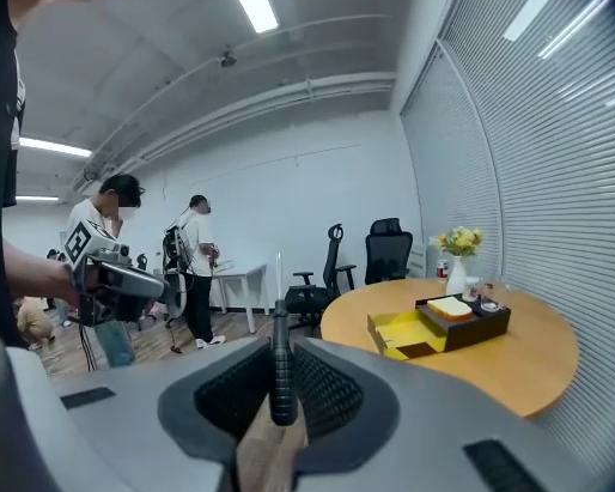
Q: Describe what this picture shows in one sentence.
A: A gripper holds a black-handled tool with a thin metal shaft in a white-walled room, with a round wooden table holding flowers and a box on the right and people standing on the left.
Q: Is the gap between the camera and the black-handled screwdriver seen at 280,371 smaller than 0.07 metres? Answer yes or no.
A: no
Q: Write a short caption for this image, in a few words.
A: Gripper holding a tool in an office
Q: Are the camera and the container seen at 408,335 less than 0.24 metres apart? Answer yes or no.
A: no
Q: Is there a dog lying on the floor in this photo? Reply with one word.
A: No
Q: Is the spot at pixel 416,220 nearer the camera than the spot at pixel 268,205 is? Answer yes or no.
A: yes
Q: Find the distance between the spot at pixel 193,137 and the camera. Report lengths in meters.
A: About 2.17 metres from the camera.
